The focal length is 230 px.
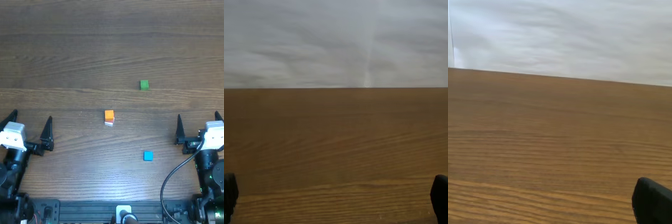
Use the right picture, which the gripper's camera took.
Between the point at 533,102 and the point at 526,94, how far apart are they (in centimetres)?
3.6

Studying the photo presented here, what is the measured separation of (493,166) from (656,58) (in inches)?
19.77

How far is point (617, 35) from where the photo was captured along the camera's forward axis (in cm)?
59.9

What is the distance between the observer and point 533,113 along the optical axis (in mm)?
472

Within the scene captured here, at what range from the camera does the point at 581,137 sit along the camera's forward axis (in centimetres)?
43.0

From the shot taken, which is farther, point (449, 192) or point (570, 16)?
point (570, 16)

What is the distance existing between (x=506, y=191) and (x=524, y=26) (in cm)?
41.3

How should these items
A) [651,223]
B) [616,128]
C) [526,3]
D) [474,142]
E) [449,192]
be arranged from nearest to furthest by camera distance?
[651,223]
[449,192]
[474,142]
[616,128]
[526,3]

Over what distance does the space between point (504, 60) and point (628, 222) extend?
0.472 m

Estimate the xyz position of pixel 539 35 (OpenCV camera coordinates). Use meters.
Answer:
(-0.052, -0.188, 0.583)

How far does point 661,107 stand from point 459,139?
447 millimetres

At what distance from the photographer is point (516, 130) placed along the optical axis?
0.415 m

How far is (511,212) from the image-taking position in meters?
0.274

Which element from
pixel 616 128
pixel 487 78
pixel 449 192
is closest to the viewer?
pixel 449 192

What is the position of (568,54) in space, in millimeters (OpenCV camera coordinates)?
(18, -146, 614)

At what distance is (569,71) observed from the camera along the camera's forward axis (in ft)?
2.100

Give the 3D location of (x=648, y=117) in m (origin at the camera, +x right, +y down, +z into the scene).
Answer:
(0.181, 0.012, 0.527)

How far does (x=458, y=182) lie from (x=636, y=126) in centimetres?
34.7

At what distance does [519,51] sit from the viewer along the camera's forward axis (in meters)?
0.598

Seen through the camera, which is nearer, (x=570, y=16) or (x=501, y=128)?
(x=501, y=128)

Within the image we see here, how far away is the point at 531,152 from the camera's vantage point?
0.371 m

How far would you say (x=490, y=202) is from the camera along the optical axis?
0.279 metres

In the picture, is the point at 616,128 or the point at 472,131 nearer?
the point at 472,131
